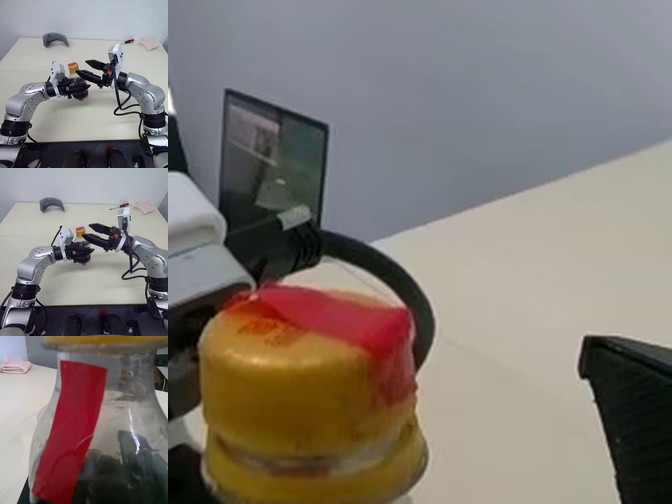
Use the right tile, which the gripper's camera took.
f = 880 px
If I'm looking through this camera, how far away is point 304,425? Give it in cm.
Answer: Estimated at 9.4 cm.
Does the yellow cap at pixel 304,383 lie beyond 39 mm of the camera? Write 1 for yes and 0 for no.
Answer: 1
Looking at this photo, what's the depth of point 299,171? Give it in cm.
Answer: It's roughly 92.2 cm from the lens.
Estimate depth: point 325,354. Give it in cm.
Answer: Maybe 9.3 cm.
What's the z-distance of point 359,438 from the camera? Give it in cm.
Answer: Close to 9.7 cm.
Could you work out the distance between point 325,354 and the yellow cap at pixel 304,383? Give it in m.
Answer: Somewhere around 0.004 m.
